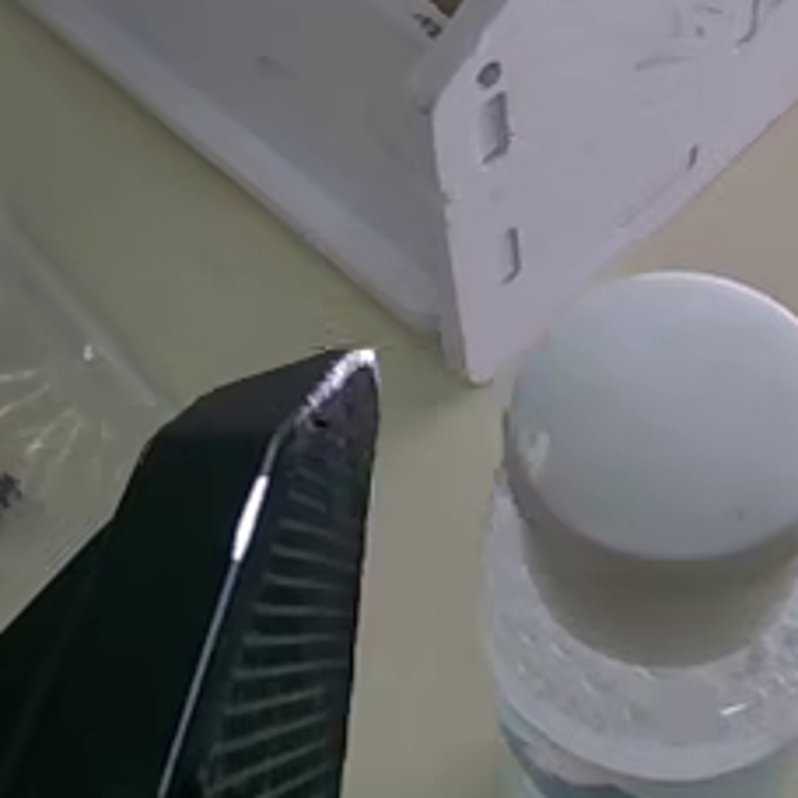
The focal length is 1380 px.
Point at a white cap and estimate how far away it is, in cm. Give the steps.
Position in the image: (677, 414)
Endpoints: (675, 274), (675, 663)
Apparent span = 663 − 274 = 389 px
Physical span ≈ 2.9 cm
Depth = focal length × physical span / apparent span = 1380 × 2.9 / 389 = 10.3 cm
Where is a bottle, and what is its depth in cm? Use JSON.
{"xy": [670, 537], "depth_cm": 8.8}
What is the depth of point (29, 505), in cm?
21.3
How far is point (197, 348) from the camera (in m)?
0.23
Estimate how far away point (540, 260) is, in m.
0.21
